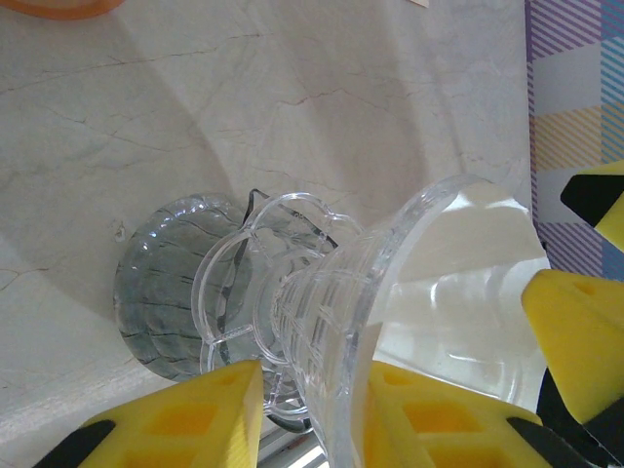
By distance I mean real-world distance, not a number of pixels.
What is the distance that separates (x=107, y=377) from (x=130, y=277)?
0.185 ft

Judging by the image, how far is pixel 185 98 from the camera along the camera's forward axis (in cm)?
23.0

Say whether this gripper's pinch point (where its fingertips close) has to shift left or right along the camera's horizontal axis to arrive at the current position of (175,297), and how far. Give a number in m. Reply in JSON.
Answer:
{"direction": "left", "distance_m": 0.067}

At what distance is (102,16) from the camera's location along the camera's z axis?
19.9 centimetres

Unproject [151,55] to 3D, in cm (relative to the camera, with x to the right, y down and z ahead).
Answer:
(-8.8, -10.2, 21.5)

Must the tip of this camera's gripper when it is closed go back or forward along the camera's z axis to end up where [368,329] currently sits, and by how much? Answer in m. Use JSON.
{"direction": "back", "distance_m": 0.017}

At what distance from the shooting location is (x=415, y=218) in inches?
3.39

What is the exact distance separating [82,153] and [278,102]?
5.28 inches

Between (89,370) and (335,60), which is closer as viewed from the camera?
(89,370)

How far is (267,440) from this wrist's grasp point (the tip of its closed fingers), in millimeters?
222

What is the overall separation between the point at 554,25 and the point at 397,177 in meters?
0.446

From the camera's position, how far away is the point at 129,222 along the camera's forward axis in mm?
212

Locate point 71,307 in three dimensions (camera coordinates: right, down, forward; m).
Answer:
(-0.121, 0.037, 0.195)

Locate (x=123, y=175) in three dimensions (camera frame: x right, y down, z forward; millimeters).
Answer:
(-100, -32, 209)

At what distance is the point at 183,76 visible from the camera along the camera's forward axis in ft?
0.748

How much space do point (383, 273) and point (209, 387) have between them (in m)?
0.041

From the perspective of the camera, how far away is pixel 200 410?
69 mm

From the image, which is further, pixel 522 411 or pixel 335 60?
pixel 335 60

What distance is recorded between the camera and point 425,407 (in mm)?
69

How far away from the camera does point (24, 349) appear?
183 millimetres

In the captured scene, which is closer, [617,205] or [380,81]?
[617,205]

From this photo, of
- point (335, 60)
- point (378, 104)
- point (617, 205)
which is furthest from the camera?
point (378, 104)

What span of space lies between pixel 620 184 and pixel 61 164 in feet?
0.844

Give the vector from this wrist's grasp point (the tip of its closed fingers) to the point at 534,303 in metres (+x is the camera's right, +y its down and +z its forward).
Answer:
(0.070, -0.014, 0.025)

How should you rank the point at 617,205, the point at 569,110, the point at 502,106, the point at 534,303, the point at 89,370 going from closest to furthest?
1. the point at 534,303
2. the point at 617,205
3. the point at 89,370
4. the point at 502,106
5. the point at 569,110

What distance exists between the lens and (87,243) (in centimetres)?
19.9

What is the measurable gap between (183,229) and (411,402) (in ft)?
0.602
